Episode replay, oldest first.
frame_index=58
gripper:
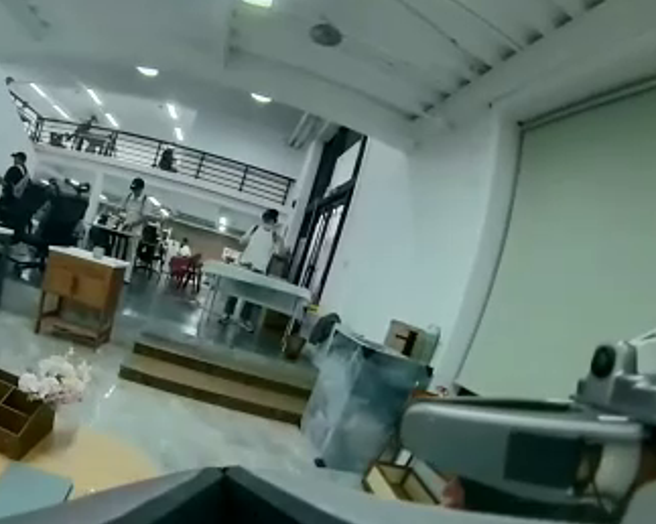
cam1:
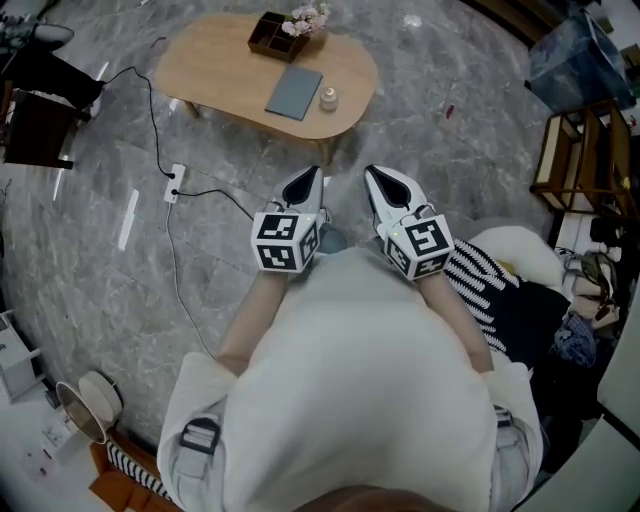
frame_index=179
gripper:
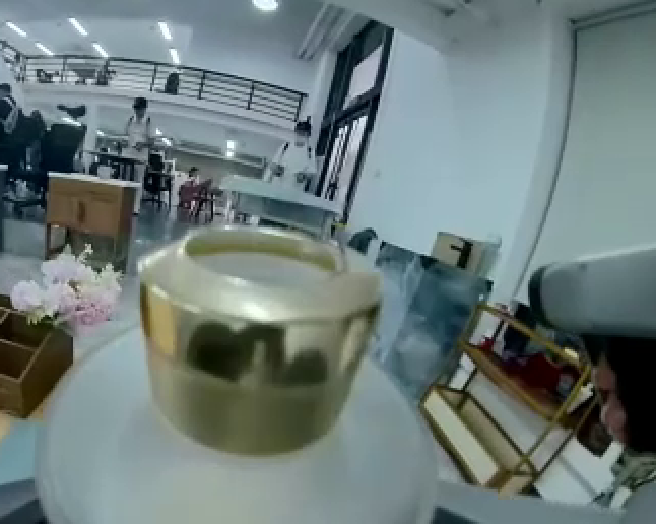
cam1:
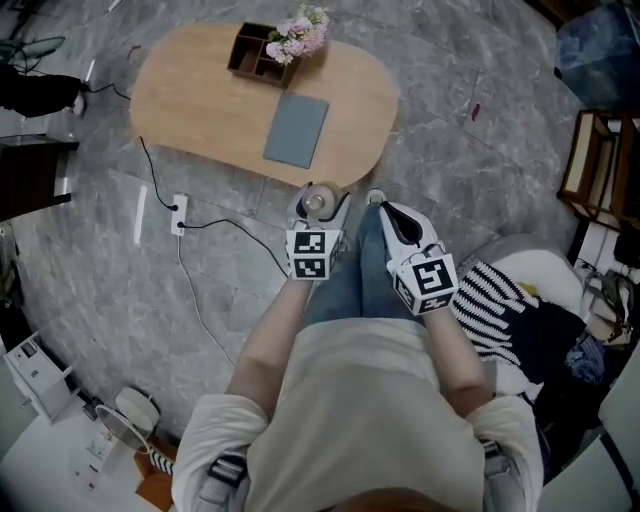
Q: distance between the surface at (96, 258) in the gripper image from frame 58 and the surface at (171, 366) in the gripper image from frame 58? Approx. 1.02 m.
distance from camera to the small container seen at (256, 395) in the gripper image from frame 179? Approx. 0.05 m.
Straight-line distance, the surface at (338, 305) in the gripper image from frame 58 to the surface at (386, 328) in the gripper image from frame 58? Approx. 1.06 m.
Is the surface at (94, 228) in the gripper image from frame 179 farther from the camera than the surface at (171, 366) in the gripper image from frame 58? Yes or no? No.
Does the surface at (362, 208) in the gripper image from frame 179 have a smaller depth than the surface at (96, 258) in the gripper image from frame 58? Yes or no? No.
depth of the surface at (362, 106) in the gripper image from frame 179 Approx. 4.38 m.
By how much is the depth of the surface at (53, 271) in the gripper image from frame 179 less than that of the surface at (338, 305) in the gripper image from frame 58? 3.21 m.
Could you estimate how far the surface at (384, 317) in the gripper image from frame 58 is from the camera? Approx. 2.60 m.
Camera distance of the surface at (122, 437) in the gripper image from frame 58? Approx. 1.09 m.
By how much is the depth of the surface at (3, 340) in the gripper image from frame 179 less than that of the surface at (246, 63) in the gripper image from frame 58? 2.19 m.
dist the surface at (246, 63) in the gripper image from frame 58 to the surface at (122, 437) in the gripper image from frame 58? Approx. 2.95 m.
